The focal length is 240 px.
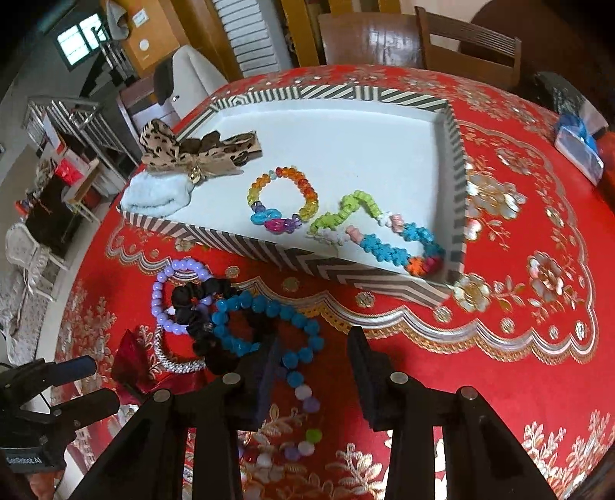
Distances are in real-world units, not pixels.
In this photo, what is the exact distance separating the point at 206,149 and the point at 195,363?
0.685 feet

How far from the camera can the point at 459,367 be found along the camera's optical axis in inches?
4.43

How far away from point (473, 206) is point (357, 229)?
0.344 ft

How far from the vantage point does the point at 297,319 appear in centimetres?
13.7

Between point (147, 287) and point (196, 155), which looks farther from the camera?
point (196, 155)

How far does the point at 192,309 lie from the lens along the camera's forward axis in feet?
0.440

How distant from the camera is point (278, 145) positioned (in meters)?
0.226

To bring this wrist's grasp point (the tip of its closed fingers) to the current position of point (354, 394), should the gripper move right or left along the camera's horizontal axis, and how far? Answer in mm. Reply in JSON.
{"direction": "right", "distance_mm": 24}

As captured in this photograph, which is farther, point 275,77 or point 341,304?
point 275,77

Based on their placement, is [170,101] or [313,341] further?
[170,101]

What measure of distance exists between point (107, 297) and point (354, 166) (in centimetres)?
29.2

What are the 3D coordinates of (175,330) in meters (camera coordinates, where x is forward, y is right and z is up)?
(0.147, -0.096, -0.042)

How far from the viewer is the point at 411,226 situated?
14.6cm

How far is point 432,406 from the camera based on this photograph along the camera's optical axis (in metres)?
0.061

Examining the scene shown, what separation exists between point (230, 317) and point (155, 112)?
95.9 centimetres

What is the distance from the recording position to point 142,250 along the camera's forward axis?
208 mm

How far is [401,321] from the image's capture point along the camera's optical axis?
13.3 cm

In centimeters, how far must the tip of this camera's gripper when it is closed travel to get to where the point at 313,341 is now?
0.3

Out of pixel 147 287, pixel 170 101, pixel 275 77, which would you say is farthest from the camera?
pixel 170 101

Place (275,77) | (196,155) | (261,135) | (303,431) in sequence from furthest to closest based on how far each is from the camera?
(275,77) → (261,135) → (196,155) → (303,431)

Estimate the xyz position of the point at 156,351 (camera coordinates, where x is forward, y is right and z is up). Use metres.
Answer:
(0.143, -0.114, -0.059)

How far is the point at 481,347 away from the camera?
11.3 cm

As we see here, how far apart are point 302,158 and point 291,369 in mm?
183

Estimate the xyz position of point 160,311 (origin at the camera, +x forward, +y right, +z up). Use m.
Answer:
(0.156, -0.116, -0.030)

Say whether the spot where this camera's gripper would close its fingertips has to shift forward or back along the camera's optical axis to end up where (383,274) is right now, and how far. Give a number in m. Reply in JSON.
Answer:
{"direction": "back", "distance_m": 0.018}

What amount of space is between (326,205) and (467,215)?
0.335 feet

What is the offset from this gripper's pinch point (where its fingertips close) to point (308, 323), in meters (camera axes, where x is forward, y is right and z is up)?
(0.007, -0.002, 0.007)
